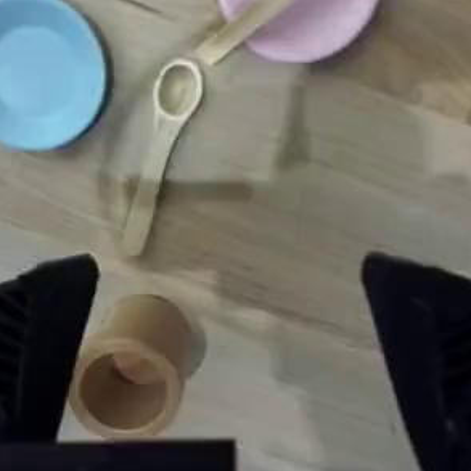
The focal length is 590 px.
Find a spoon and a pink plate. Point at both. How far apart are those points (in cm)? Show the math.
Spoon: at (179, 82), depth ≈ 30.7 cm
Pink plate: at (319, 26), depth ≈ 29.1 cm
Difference across the image ≈ 7.4 cm
Depth difference = 30.7 − 29.1 = 1.6 cm
Straight-line distance = √(difference across the image² + depth difference²) = √(7.4² + 1.6²) = 7.6 cm
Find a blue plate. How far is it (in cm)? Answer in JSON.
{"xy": [29, 65], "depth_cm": 30.6}
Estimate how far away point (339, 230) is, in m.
0.33
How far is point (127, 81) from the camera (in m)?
0.31
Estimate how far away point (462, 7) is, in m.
0.29
